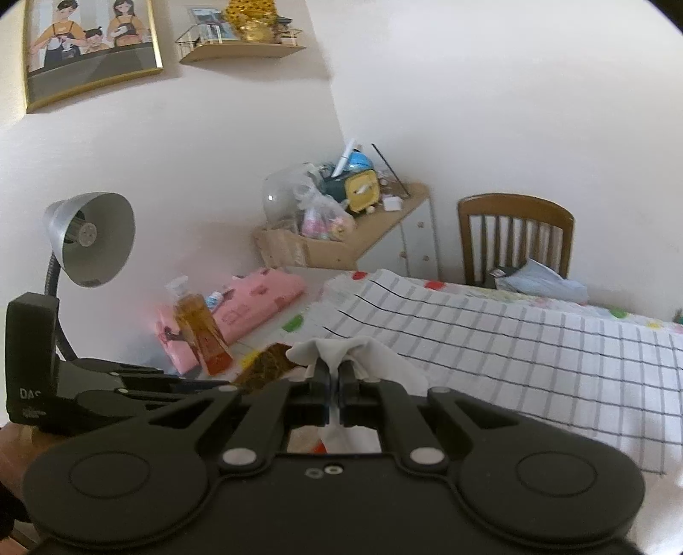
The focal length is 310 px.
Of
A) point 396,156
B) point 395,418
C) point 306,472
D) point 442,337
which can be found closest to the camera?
point 306,472

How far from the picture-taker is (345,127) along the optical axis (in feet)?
4.059

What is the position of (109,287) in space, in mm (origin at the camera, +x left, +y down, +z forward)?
(547, -8, 636)

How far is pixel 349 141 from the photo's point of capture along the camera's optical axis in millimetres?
1266

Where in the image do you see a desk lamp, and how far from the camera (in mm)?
(92,237), 364 mm

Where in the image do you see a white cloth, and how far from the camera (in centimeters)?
(372,350), 14.0 centimeters

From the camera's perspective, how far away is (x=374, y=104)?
3.656 feet

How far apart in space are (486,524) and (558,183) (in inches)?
47.56

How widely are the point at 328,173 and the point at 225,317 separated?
0.699 metres

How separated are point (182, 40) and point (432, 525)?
1.036m

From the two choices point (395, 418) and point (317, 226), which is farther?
point (317, 226)

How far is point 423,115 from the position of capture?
1038 millimetres

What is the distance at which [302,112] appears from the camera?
106.0cm

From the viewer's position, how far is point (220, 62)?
2.456 ft

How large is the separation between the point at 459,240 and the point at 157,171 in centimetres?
111.7

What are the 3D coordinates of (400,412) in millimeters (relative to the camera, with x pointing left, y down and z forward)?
(-17, 31, 77)

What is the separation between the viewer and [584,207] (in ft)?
2.770

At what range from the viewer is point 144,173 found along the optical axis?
26.09 inches

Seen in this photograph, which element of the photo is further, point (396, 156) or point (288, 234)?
point (396, 156)
